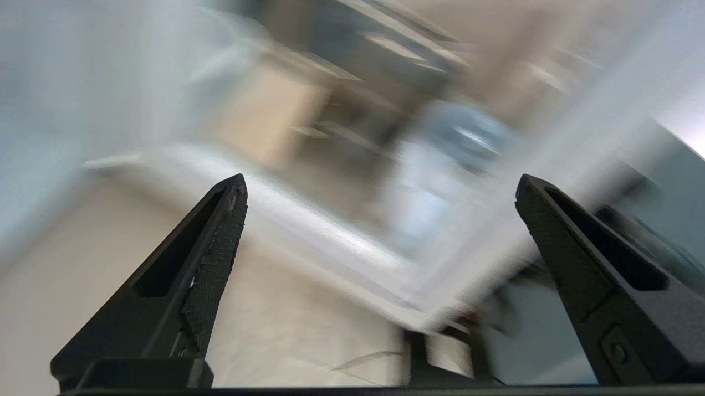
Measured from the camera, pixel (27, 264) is 30 cm away.
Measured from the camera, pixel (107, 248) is 34 cm away.
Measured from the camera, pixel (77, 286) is 31 cm away.
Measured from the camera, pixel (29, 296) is 29 cm away.
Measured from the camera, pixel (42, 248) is 32 cm away.
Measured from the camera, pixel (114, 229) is 36 cm away.
